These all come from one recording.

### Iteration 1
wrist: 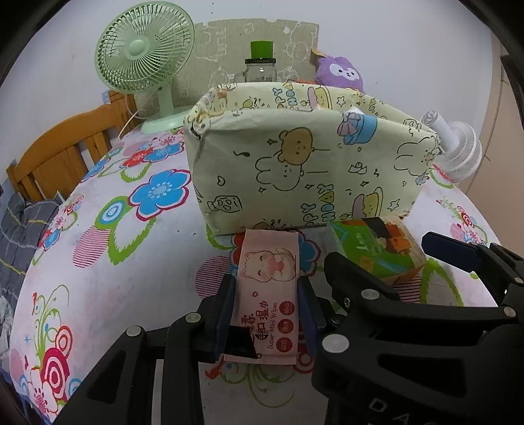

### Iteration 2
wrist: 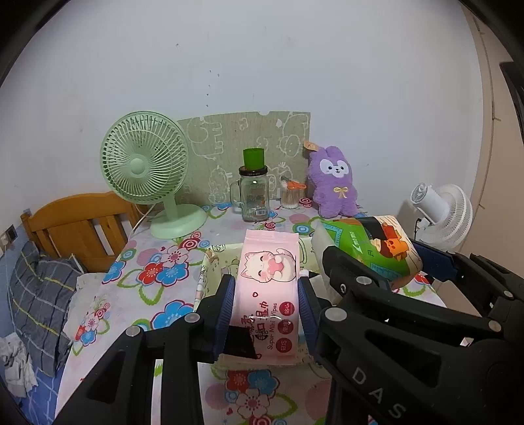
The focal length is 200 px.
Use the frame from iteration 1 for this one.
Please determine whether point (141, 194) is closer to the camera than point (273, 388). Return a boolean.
false
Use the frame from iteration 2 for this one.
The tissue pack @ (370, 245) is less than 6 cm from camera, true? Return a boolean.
false
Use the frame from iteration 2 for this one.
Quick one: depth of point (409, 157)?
about 61.3 cm
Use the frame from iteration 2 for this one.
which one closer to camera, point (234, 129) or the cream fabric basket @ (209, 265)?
the cream fabric basket @ (209, 265)
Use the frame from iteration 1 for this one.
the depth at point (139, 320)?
about 11.1 cm
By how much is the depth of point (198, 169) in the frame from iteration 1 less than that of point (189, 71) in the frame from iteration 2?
30.6 cm
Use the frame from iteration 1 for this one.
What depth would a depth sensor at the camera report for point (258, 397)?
about 8.3 cm
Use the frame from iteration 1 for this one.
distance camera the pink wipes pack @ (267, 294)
about 11.2 cm
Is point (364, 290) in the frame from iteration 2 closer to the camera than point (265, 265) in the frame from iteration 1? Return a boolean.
true
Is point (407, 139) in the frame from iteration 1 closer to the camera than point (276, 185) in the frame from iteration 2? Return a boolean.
true
